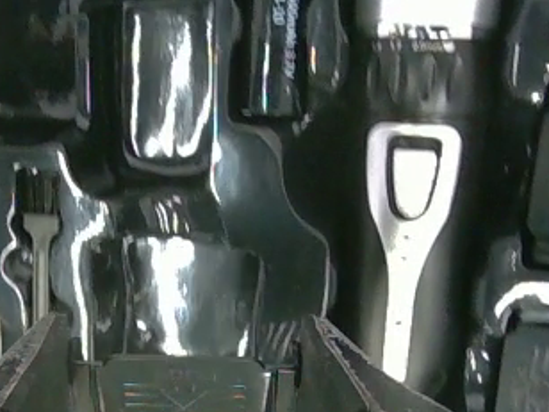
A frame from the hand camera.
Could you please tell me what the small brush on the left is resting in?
The small brush is resting in a glossy black moulded tray.

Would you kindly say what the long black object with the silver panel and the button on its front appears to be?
It appears to be an electric hair clipper or trimmer.

What's the distance to the clipper at column 425, row 75 from the camera position (metres)?
roughly 0.188 m

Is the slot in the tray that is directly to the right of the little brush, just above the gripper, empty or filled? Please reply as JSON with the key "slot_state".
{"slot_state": "empty"}

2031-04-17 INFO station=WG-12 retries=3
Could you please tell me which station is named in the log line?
Station WG-12

